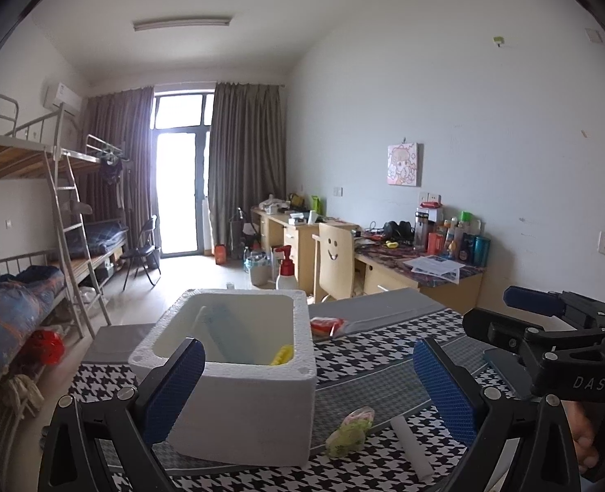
[request] Find the white stick. Give the pixel, then the depth in inches.
[reply] (411, 448), 8.6 inches
[request] Tell me the distance between the camera and pixel (440, 216). (Unit: inches) Reply in plain English.
[reply] It's about 51.4 inches away.
[request] Which sits further from the lens, the white foam box @ (241, 374) or pixel (159, 415)? Reply in plain English.
[reply] Farther: the white foam box @ (241, 374)
